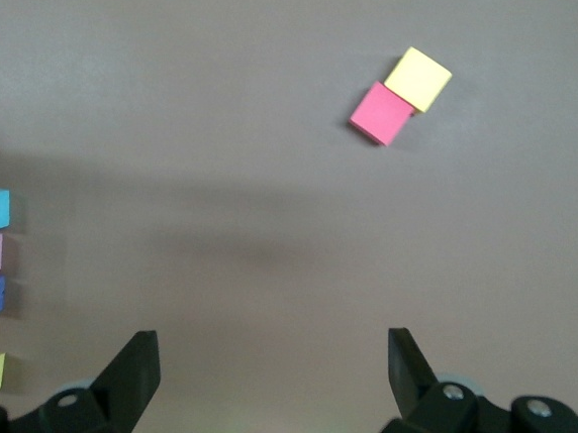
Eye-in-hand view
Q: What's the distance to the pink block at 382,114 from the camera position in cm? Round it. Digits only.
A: 51
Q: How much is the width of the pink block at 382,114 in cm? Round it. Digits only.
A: 6
